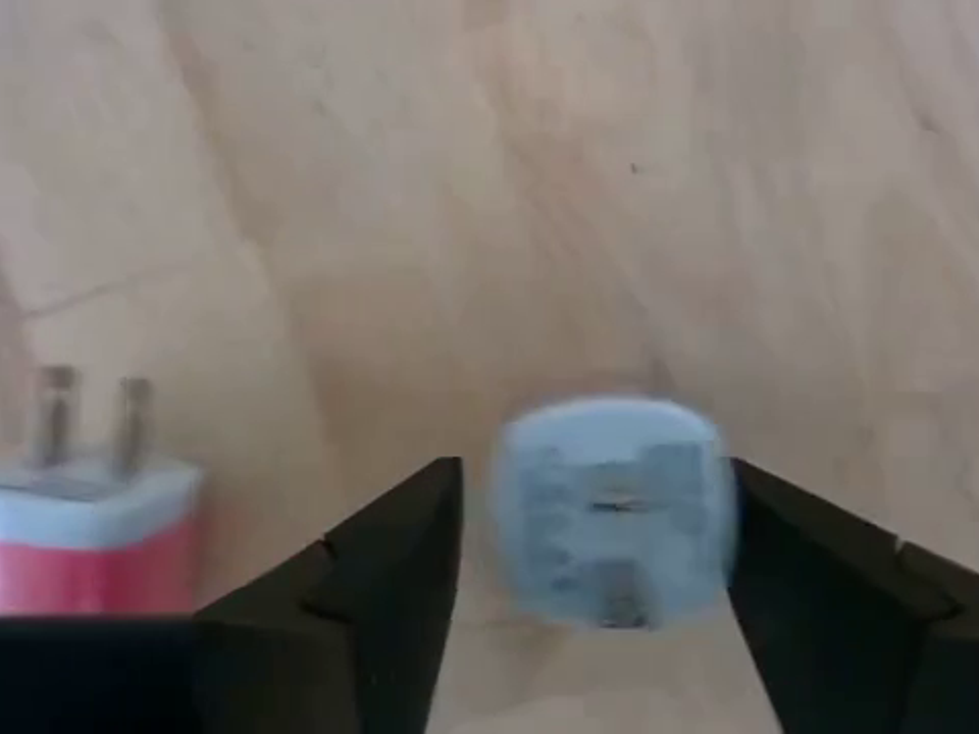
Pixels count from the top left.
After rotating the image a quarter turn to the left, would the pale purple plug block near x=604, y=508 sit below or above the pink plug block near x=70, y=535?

Above.

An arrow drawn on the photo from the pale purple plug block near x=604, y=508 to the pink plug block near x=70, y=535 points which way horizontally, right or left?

Left.

